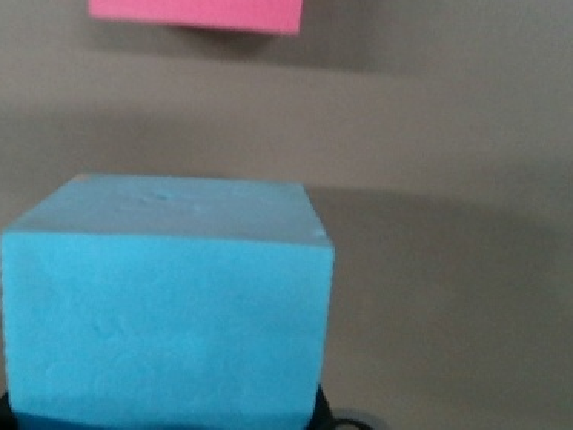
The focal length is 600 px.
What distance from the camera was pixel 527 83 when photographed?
0.727 feet

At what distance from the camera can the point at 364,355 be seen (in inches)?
10.26

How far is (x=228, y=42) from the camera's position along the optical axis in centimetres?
21.5

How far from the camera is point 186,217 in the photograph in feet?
0.392

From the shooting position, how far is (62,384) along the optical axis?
11.0cm

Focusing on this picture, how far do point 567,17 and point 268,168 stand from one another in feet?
0.384

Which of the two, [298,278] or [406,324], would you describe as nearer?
[298,278]

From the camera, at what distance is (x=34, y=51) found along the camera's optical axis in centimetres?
21.5

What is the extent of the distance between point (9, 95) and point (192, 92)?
2.89 inches

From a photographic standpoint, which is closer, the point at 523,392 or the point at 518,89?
the point at 518,89

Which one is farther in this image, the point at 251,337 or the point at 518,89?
the point at 518,89

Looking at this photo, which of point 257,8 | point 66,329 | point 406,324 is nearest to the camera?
point 66,329

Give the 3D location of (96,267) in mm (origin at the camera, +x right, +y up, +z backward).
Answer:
(-34, -9, -104)

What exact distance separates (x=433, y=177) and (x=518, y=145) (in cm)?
3.2

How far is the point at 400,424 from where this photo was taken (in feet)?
0.894

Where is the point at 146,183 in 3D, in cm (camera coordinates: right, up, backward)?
(-3.6, 0.8, -15.1)

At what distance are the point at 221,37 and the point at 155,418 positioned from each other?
0.145 metres

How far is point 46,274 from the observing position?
103 mm

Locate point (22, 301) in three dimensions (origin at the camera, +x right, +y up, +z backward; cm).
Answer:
(-4.8, -1.6, -10.4)

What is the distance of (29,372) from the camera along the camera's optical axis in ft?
0.359

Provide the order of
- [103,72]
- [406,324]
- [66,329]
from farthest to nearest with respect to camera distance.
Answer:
1. [406,324]
2. [103,72]
3. [66,329]

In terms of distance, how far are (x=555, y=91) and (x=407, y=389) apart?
5.26 inches

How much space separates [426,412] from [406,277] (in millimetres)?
64
